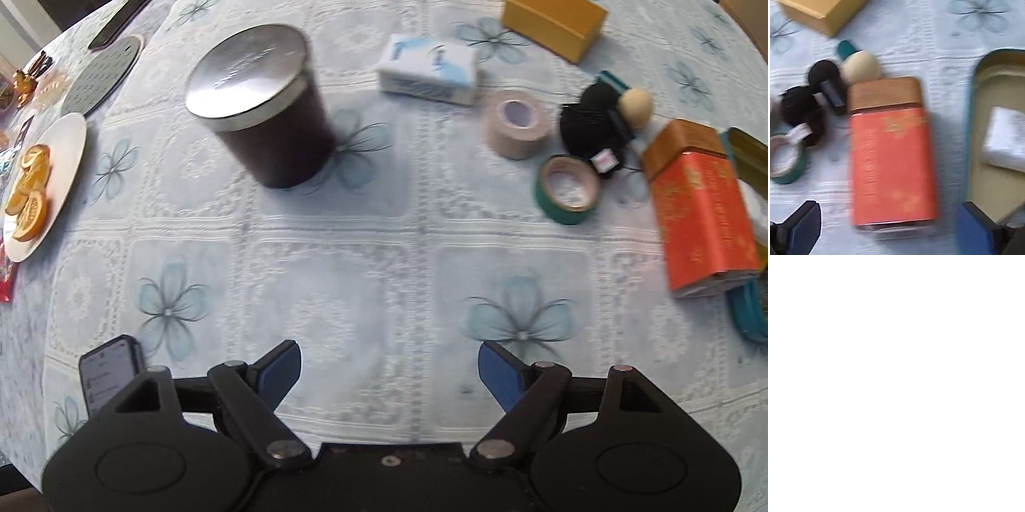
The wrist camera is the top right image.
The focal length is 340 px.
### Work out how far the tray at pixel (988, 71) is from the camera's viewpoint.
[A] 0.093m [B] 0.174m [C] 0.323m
[C]

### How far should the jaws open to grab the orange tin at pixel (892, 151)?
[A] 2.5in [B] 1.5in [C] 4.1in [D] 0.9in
[A]

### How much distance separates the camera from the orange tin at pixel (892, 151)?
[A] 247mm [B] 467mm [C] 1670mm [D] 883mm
[A]

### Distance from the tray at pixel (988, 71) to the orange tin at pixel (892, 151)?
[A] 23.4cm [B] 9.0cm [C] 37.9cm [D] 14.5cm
[D]

